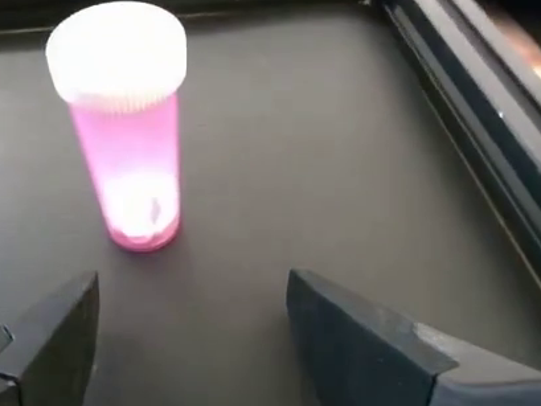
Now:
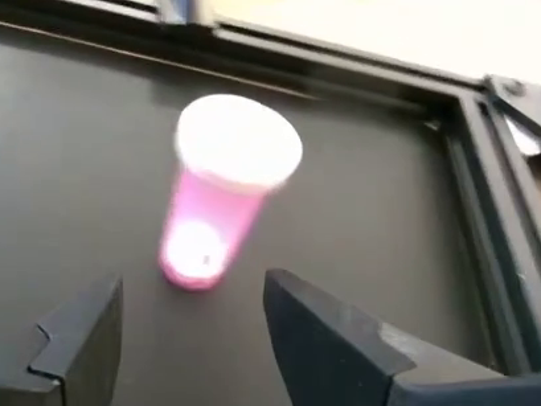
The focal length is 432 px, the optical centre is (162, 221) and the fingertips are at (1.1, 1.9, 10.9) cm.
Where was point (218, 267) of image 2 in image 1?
[174, 211]
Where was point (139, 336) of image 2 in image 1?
[106, 317]
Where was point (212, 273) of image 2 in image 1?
[168, 221]
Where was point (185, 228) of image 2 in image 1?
[115, 182]
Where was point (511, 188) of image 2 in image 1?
[468, 35]
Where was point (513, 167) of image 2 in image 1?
[463, 10]
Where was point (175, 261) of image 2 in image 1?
[121, 224]
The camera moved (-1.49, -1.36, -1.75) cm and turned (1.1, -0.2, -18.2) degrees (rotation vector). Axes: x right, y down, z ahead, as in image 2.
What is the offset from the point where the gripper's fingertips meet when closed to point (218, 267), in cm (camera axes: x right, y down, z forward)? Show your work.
Same point in image 1: (174, 211)
Lens distortion: small
With the camera's turn undone = (174, 211) rotated by (-1.1, 0.2, 18.2) degrees = (177, 224)
Disparity in y = 224 - 267 = -43 px
Pixels from centre = 224 - 221 = 3 px
Depth = (focal length * move down - pixels from centre * move ahead) / disparity = (432 * (-1.36) - 3 * (-1.75)) / (-43) = (-587.52 - (-5.25)) / (-43) = -582.27 / (-43) = 13.5 cm
Right of the camera = (x - centre x) * depth / focal length = (218 - 162) * 13.5 / 432 = 1.8 cm
Down from the camera = (y - centre y) * depth / focal length = (267 - 221) * 13.5 / 432 = 1.4 cm
Offset = (right, down, depth) - fingertips = (1.8, 1.4, 13.5) - (1.1, 1.9, 10.9) = (0.7, -0.5, 2.6) cm
If I closed now, would that point be between the fingertips? no
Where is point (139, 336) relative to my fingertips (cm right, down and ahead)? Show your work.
Same point in image 1: (106, 317)
Lens distortion: small
With the camera's turn undone = (106, 317) rotated by (-1.1, 0.2, 18.2) degrees = (79, 303)
Disparity in x = 79 - 139 = -60 px
Pixels from centre = 79 - 162 = -83 px
Depth = (focal length * move right - pixels from centre * move ahead) / disparity = (432 * (-1.49) - (-83) * (-1.75)) / (-60) = (-643.68 - 145.25) / (-60) = -788.93 / (-60) = 13.1 cm
Right of the camera = (x - centre x) * depth / focal length = (139 - 162) * 13.1 / 432 = -0.7 cm
Down from the camera = (y - centre y) * depth / focal length = (336 - 221) * 13.1 / 432 = 3.5 cm
Offset = (right, down, depth) - fingertips = (-0.7, 3.5, 13.1) - (1.1, 1.9, 10.9) = (-1.8, 1.6, 2.2) cm
If I closed now, would that point be between the fingertips? no
